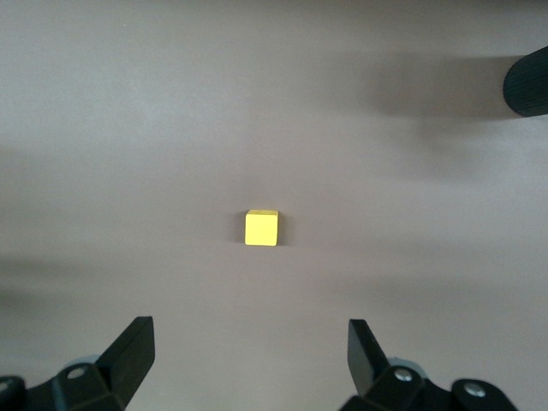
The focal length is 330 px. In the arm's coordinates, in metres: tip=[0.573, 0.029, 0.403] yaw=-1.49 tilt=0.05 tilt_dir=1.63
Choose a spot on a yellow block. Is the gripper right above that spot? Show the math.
Yellow block: at (261, 222)
Where the gripper would land: (278, 219)
Error right in the picture ≈ -0.025 m
Error up in the picture ≈ -0.004 m
Picture right, in the arm's axes = (cos(yaw), sin(yaw)) = (cos(-1.49), sin(-1.49)) = (0.081, -0.997)
Picture up, in the arm's axes = (-sin(yaw), cos(yaw)) = (0.997, 0.081)
Move = error right × picture right + error up × picture up = -0.025 × (0.081, -0.997) + (-0.004) × (0.997, 0.081) = (-0.006, 0.025) m
New position = tip + move = (0.573, 0.029) + (-0.006, 0.025) = (0.567, 0.054) m
Length of the move = √((-0.006)² + 0.025²) = 0.026 m
Lined up (within 0.02 m)? 0.026 ≥ 0.02, so no
